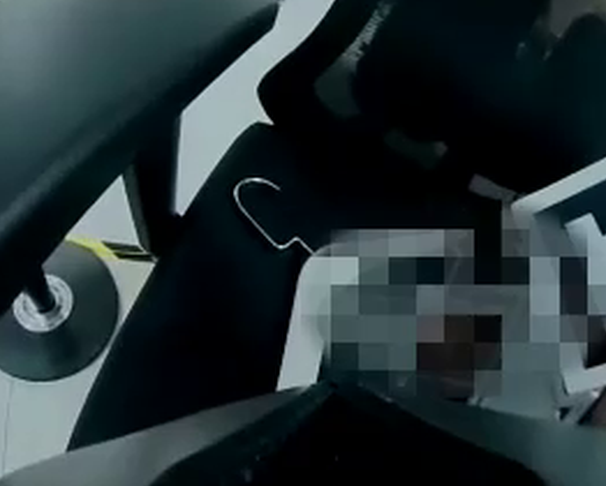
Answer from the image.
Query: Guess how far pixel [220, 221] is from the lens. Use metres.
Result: That's 0.316 m.
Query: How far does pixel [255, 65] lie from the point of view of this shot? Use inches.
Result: Close to 56.3 in.
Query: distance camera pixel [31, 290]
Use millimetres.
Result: About 546 mm from the camera.
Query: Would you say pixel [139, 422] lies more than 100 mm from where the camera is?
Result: yep
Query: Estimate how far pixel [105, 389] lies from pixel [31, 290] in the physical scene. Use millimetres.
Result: 476 mm
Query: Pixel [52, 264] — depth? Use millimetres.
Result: 653 mm or so.
